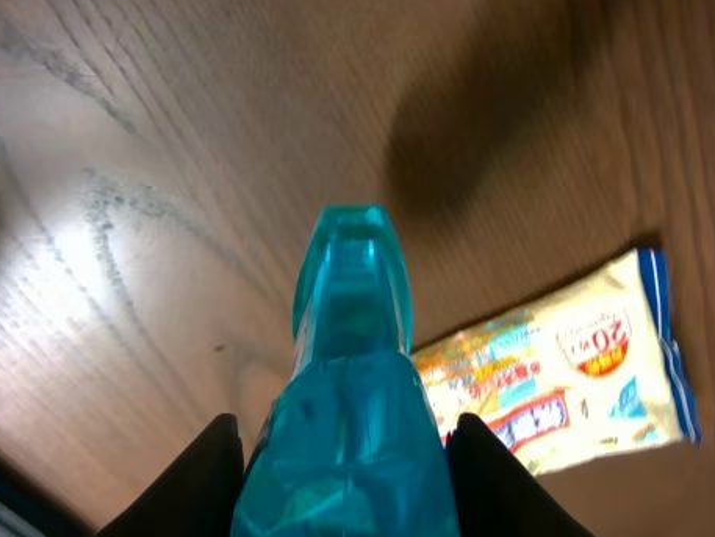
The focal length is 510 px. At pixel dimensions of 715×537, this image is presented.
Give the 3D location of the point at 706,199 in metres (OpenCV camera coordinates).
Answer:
(0.189, -0.038, 0.284)

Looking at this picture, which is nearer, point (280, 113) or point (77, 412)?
point (280, 113)

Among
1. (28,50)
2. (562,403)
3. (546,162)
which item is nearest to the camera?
(28,50)

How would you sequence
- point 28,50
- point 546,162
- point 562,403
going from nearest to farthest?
point 28,50, point 546,162, point 562,403

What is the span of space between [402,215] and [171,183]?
0.386 ft

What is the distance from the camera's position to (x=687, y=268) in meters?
0.301

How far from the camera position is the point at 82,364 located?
0.279 m

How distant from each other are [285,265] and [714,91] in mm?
233

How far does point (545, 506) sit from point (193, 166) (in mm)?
222

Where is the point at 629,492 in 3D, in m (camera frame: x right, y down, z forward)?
(0.196, 0.161, 0.374)

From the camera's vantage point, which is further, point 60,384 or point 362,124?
point 60,384

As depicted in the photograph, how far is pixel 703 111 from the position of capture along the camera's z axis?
0.263 meters

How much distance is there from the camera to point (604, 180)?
0.272m

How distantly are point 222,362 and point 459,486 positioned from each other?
0.743 ft

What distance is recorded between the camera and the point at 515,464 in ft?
0.248

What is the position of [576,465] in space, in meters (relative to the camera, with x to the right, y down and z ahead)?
(0.150, 0.136, 0.356)

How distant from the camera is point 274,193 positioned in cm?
25.4

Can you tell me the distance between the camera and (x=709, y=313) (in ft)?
1.037

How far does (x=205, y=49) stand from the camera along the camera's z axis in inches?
8.78

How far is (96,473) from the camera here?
1.023 feet

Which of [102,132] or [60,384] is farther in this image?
[60,384]

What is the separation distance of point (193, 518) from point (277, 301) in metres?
0.210

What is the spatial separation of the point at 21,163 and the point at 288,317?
15.2 cm
